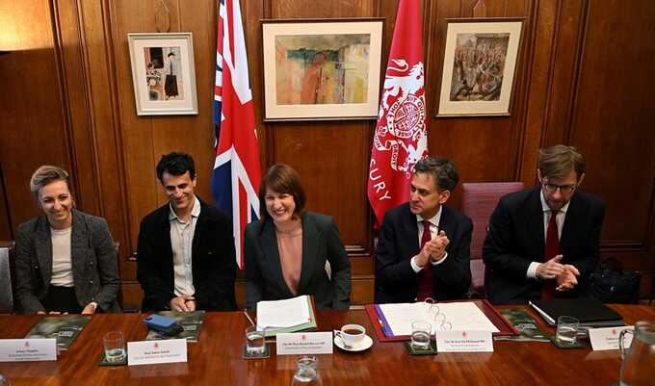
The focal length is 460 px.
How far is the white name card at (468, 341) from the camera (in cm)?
146.7
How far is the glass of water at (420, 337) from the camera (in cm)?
146.7
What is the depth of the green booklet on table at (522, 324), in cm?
159.6
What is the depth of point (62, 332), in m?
1.586
